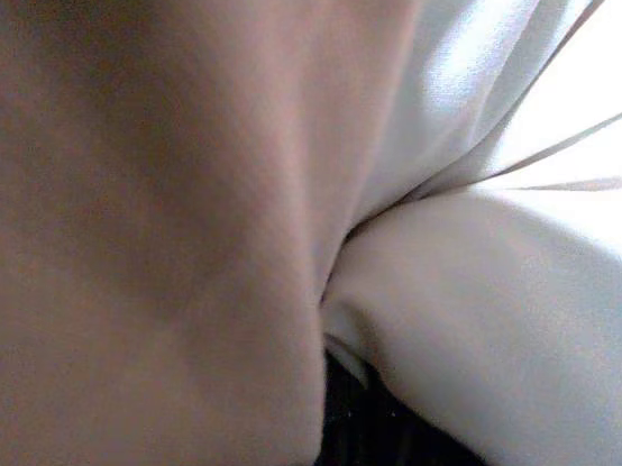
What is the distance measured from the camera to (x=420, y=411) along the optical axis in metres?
0.065

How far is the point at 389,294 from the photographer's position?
0.068 meters

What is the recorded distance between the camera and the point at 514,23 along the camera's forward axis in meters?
0.066

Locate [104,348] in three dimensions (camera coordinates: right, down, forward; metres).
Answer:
(-0.025, 0.014, 0.056)

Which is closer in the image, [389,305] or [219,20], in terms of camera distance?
[219,20]

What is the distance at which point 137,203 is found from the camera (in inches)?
2.08

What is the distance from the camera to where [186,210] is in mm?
54

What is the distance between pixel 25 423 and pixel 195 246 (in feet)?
0.090

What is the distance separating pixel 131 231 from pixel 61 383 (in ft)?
0.065

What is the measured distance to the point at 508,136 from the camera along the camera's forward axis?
3.18 inches

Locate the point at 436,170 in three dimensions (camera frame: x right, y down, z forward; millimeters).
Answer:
(22, -11, 79)

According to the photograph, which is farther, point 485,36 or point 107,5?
point 485,36

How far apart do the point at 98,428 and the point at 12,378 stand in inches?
0.46

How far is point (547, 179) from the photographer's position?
8.0 centimetres

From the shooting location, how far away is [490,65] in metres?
0.068

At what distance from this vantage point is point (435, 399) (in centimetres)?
6.3

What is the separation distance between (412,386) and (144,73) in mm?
53

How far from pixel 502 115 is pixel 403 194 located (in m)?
0.022

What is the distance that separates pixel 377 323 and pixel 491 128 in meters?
0.041

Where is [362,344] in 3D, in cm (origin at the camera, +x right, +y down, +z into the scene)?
(0.8, 1.6, 6.8)
